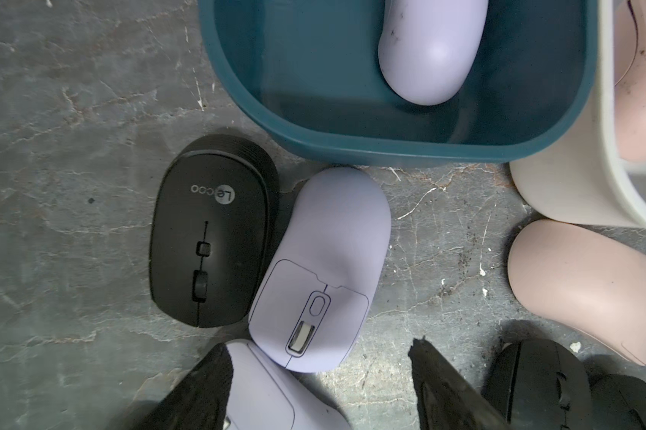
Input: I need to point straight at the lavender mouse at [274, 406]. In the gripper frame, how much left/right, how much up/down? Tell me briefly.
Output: Move the gripper 23 mm left and 44 mm down.
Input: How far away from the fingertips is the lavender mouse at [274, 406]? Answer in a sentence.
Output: From the end effector fingertips to the lavender mouse at [274, 406] it is 51 mm.
